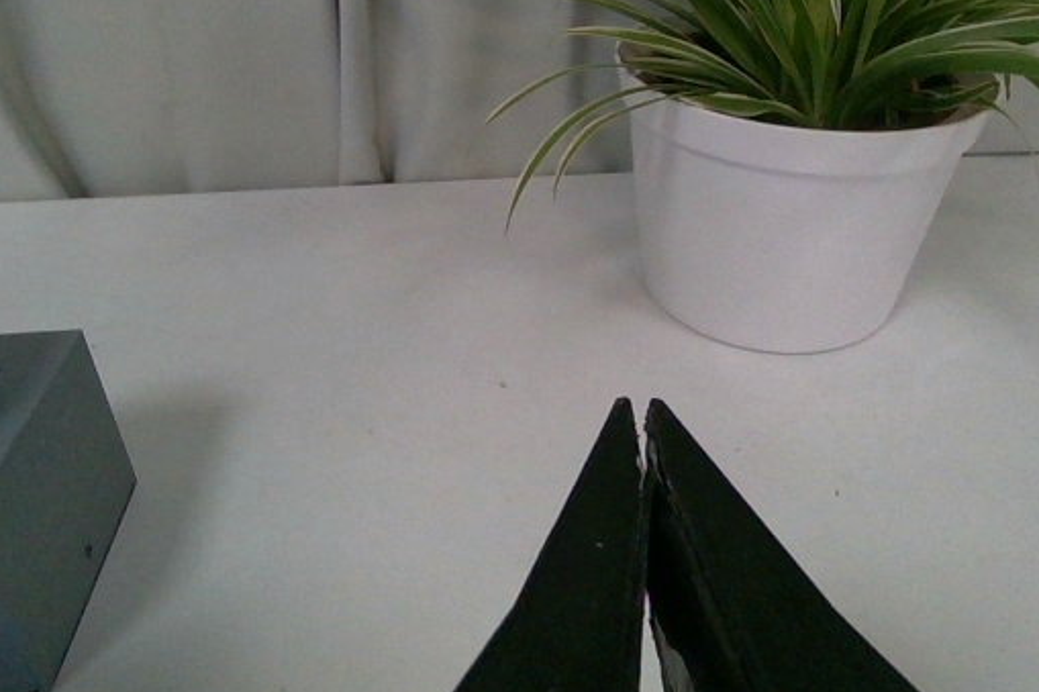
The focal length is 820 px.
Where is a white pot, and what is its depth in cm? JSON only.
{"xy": [797, 223], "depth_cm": 34.8}
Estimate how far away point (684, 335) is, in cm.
41.4
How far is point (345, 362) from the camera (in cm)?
39.7
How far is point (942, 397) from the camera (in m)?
0.373
